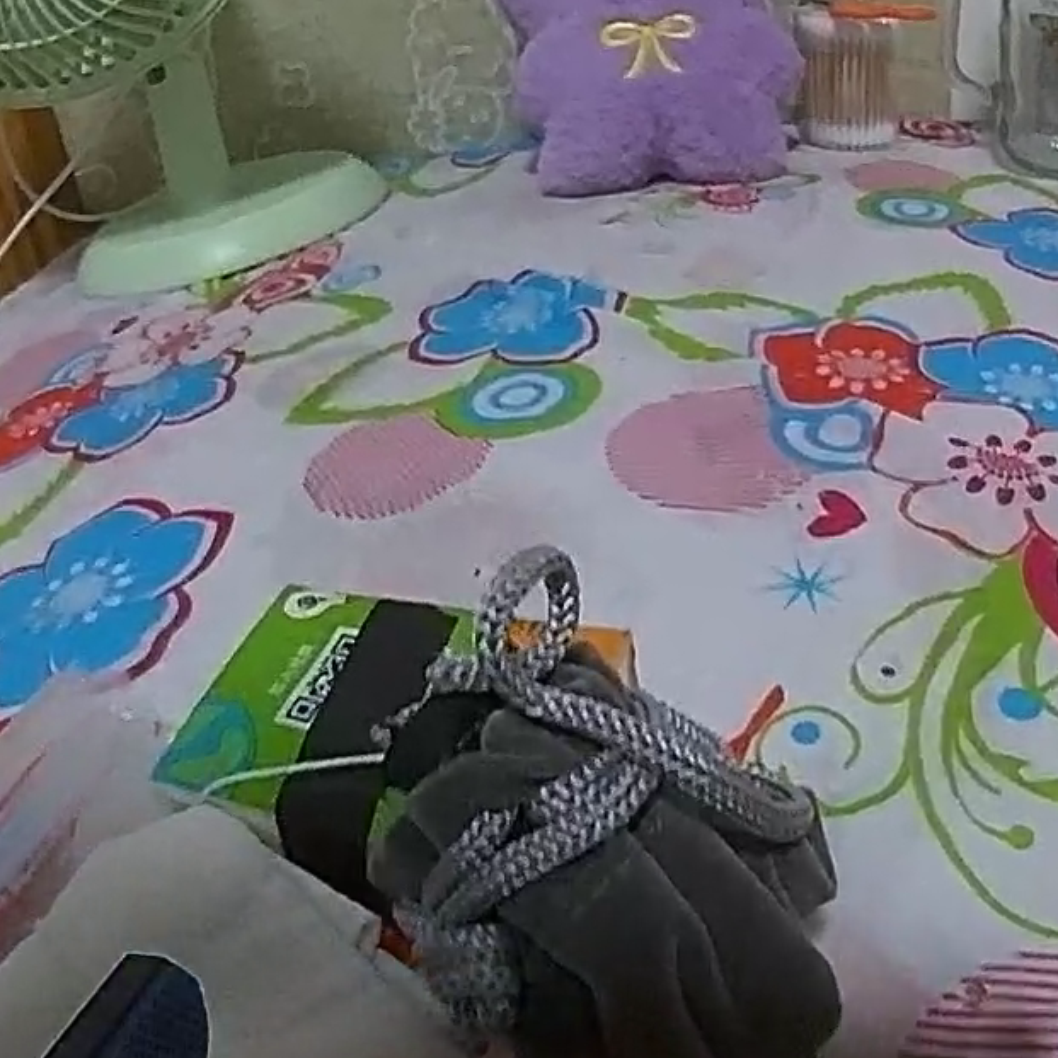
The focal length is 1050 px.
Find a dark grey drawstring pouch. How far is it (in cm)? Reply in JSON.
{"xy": [607, 890], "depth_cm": 11.0}
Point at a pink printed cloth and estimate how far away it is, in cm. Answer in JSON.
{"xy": [881, 443], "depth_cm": 26.7}
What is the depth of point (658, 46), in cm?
42.6
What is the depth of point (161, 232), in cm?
45.2
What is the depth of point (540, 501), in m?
0.261
